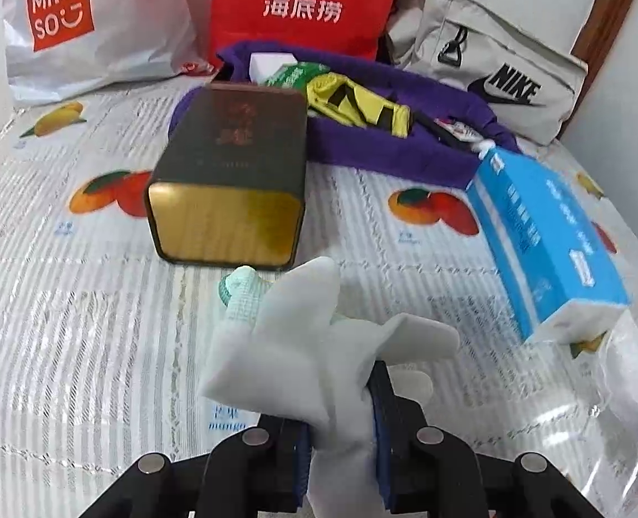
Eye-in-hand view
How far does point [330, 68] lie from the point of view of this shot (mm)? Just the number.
394
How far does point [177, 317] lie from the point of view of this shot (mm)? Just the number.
170
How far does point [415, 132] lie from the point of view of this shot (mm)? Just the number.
344
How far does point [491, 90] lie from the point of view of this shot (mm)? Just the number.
400
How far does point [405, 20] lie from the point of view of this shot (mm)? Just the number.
387
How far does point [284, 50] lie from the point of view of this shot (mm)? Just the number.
375
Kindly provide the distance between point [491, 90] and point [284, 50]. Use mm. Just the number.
288
